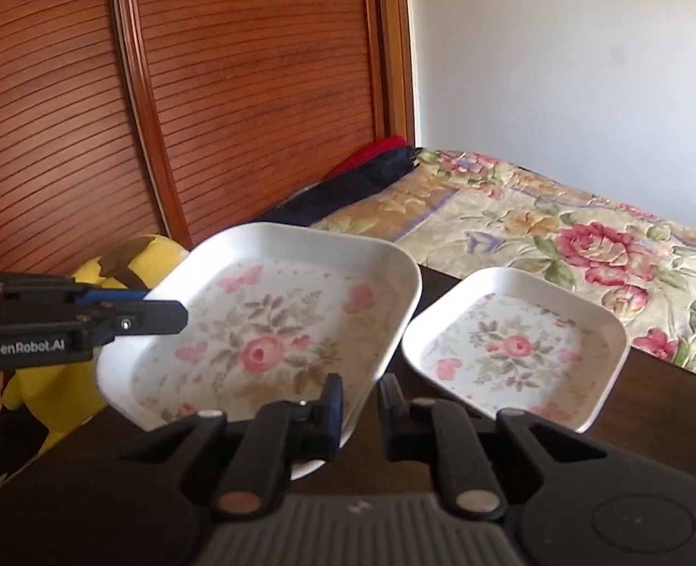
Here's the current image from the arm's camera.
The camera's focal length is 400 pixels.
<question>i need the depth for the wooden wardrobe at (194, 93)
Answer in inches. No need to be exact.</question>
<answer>about 27in</answer>
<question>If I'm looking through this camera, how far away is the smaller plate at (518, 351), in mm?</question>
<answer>about 275mm</answer>
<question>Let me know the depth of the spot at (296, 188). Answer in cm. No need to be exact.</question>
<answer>about 100cm</answer>
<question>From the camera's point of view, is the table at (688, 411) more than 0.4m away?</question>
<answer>no</answer>
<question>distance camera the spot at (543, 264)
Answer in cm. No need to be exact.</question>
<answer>about 80cm</answer>
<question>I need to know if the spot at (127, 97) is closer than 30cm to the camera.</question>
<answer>no</answer>
